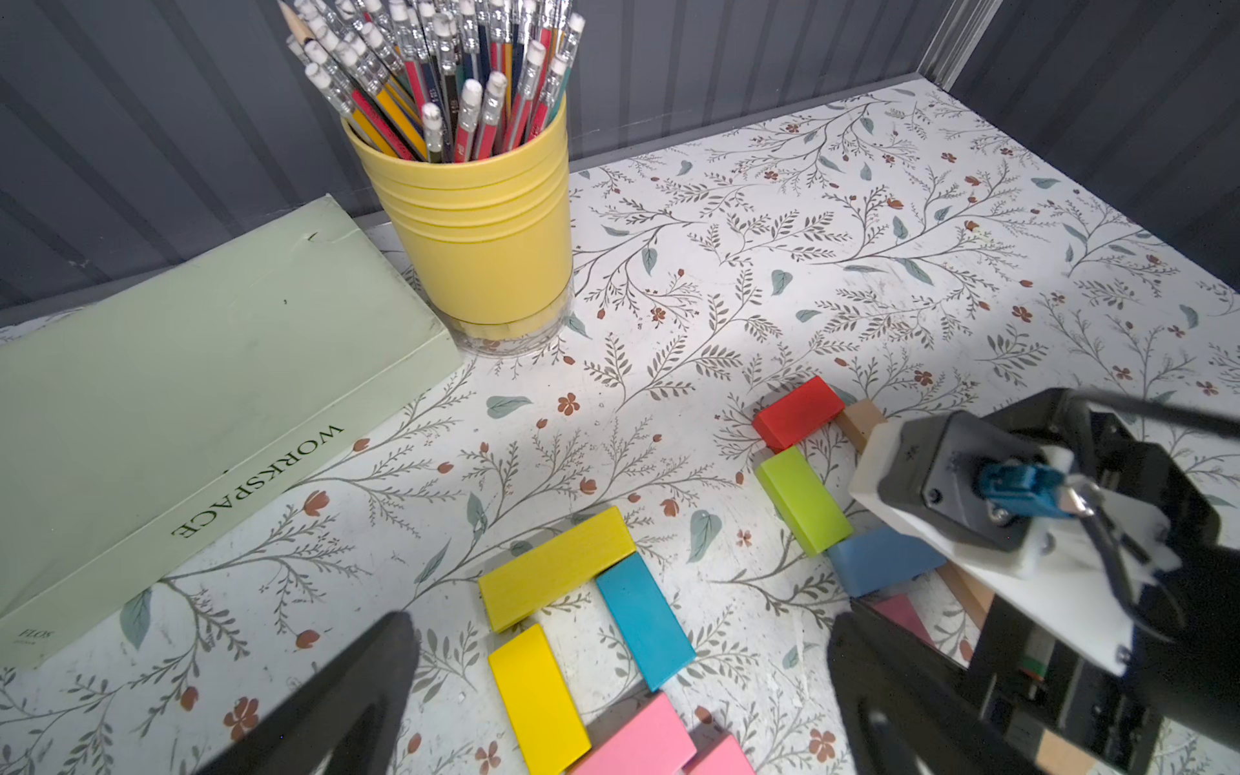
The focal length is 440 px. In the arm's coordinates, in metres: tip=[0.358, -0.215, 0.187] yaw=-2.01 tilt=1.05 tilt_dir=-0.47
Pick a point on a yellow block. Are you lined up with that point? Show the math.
Yellow block: at (553, 569)
Spot straight below the gripper: (603, 667)
Offset right in the picture ≈ -0.031 m
Offset up in the picture ≈ 0.044 m
Picture right, in the arm's axes = (cos(yaw), sin(yaw)) = (cos(-2.01), sin(-2.01)) = (-0.425, -0.905)
Picture up, in the arm's axes = (-sin(yaw), cos(yaw)) = (0.905, -0.425)
Move = offset right × picture right + offset up × picture up = -0.031 × (-0.425, -0.905) + 0.044 × (0.905, -0.425) = (0.053, 0.009) m
Target = tip + move = (0.358, -0.215) + (0.053, 0.009) = (0.411, -0.206) m
Length of the move = √(0.053² + 0.009²) = 0.054 m
Lined up (within 0.02 m)? 0.054 ≥ 0.02, so no
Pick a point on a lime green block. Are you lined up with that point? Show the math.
Lime green block: at (807, 507)
Spot straight below the gripper: (603, 667)
Offset right in the picture ≈ 0.127 m
Offset up in the picture ≈ 0.080 m
Picture right, in the arm's axes = (cos(yaw), sin(yaw)) = (cos(-2.01), sin(-2.01)) = (-0.425, -0.905)
Picture up, in the arm's axes = (-sin(yaw), cos(yaw)) = (0.905, -0.425)
Move = offset right × picture right + offset up × picture up = 0.127 × (-0.425, -0.905) + 0.080 × (0.905, -0.425) = (0.018, -0.149) m
Target = tip + move = (0.358, -0.215) + (0.018, -0.149) = (0.376, -0.364) m
Length of the move = √(0.018² + (-0.149)²) = 0.150 m
Lined up (within 0.02 m)? 0.150 ≥ 0.02, so no
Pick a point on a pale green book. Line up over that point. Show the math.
Pale green book: at (187, 396)
Spot straight below the gripper: (603, 667)
Offset right in the picture ≈ -0.259 m
Offset up in the picture ≈ 0.131 m
Picture right, in the arm's axes = (cos(yaw), sin(yaw)) = (cos(-2.01), sin(-2.01)) = (-0.425, -0.905)
Picture up, in the arm's axes = (-sin(yaw), cos(yaw)) = (0.905, -0.425)
Move = offset right × picture right + offset up × picture up = -0.259 × (-0.425, -0.905) + 0.131 × (0.905, -0.425) = (0.229, 0.179) m
Target = tip + move = (0.358, -0.215) + (0.229, 0.179) = (0.587, -0.036) m
Length of the move = √(0.229² + 0.179²) = 0.291 m
Already lined up (within 0.02 m)? 0.291 ≥ 0.02, so no
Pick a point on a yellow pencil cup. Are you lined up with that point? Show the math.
Yellow pencil cup: at (480, 216)
Spot straight below the gripper: (603, 667)
Offset right in the picture ≈ -0.070 m
Offset up in the picture ≈ 0.182 m
Picture right, in the arm's axes = (cos(yaw), sin(yaw)) = (cos(-2.01), sin(-2.01)) = (-0.425, -0.905)
Picture up, in the arm's axes = (-sin(yaw), cos(yaw)) = (0.905, -0.425)
Move = offset right × picture right + offset up × picture up = -0.070 × (-0.425, -0.905) + 0.182 × (0.905, -0.425) = (0.194, -0.014) m
Target = tip + move = (0.358, -0.215) + (0.194, -0.014) = (0.552, -0.229) m
Length of the move = √(0.194² + (-0.014)²) = 0.195 m
Lined up (within 0.02 m)? 0.195 ≥ 0.02, so no
